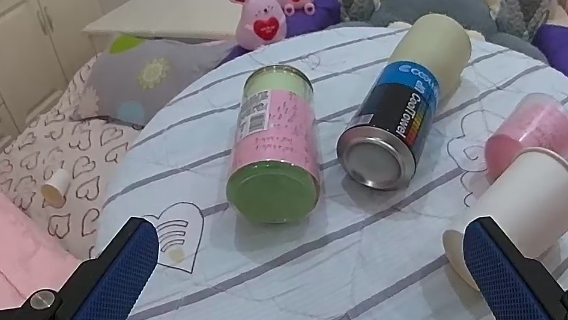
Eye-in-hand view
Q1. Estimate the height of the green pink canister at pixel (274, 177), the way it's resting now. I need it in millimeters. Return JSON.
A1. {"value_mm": 62}

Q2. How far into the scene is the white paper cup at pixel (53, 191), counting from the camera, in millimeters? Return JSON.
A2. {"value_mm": 832}

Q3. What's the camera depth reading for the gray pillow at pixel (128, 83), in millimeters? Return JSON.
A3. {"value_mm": 1104}

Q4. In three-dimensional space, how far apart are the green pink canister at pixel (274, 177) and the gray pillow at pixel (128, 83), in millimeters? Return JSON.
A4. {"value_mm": 1036}

